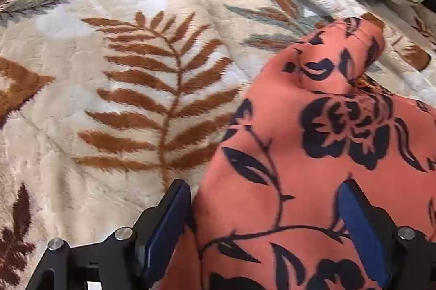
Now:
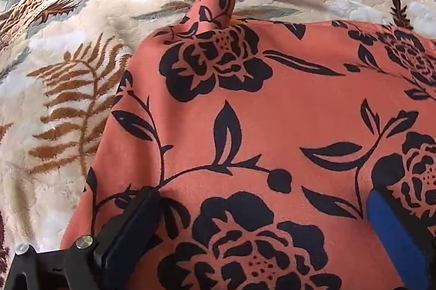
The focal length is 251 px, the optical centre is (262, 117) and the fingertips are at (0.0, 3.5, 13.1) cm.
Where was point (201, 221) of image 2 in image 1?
[314, 280]
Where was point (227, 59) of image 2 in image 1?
[365, 122]
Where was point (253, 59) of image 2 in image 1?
[385, 126]
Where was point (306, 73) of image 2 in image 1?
[406, 163]
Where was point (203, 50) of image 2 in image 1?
[348, 110]
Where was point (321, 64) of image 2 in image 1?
[415, 156]
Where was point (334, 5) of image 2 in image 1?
[411, 78]
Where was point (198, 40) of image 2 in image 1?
[344, 98]
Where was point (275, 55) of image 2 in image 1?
[400, 127]
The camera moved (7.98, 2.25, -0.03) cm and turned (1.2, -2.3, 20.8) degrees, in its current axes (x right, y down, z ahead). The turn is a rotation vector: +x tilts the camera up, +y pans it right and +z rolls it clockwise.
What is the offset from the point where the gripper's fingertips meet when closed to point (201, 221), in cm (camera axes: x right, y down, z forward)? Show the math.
Same point in image 1: (314, 280)
Lens distortion: too large to triangulate
Depth ≈ 9.6 cm
Right of the camera ≈ -2.6 cm
Down from the camera ≈ 4.3 cm
From the fingertips = (right, down, depth) - fingertips = (-2.6, 4.3, 9.6) - (0.0, 3.5, 13.1) = (-2.6, 0.8, -3.5) cm
Between the fingers? maybe
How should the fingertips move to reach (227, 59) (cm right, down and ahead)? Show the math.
Same point in image 1: (365, 122)
Lens distortion: small
With the camera's turn undone = (365, 122) rotated by (-1.2, 2.3, -20.8) degrees = (373, 88)
Shift in x = 373 - 227 = 146 px
Pixels from centre = 373 - 262 = 111 px
Depth = (focal length · move right - pixels from centre · move ahead) / shift = (251 · 7.98 - 111 · (-0.03)) / 146 = (2002.98 - (-3.33)) / 146 = 2006.31 / 146 = 13.7 cm
Right of the camera ≈ -2.0 cm
Down from the camera ≈ -3.3 cm
From the fingertips = (right, down, depth) - fingertips = (-2.0, -3.3, 13.7) - (0.0, 3.5, 13.1) = (-2.0, -6.8, 0.6) cm
Between the fingers? no
